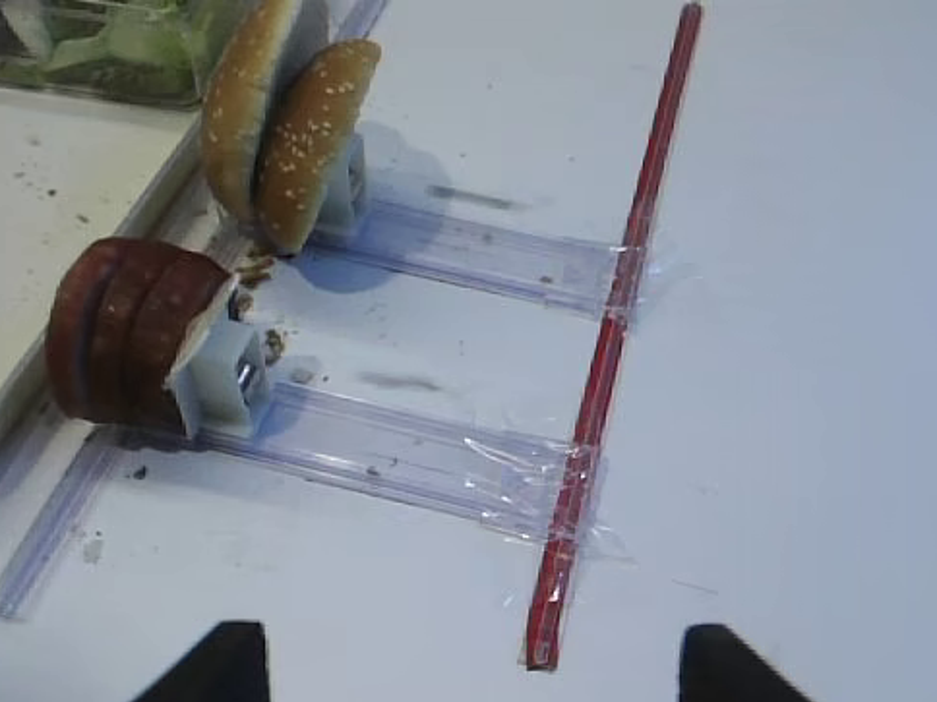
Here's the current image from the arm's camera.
What planar move lines the claw up with the sesame bun halves, no forward motion? Reply in plain English. About 6.5 cm to the left and 5.4 cm up.
Is the spare meat patties on the gripper's right or left side? Reply in plain English. Left!
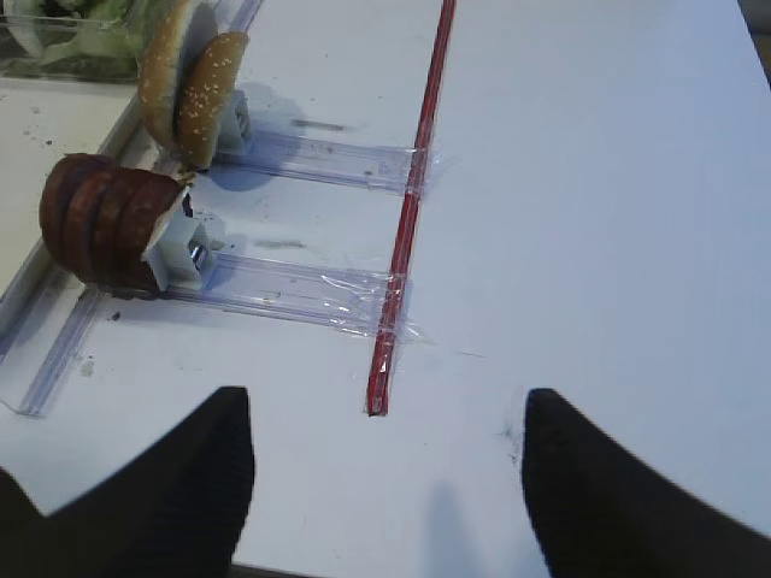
Is the red strip at 410,205 on the gripper's right or left side? Reply in plain English. Right!
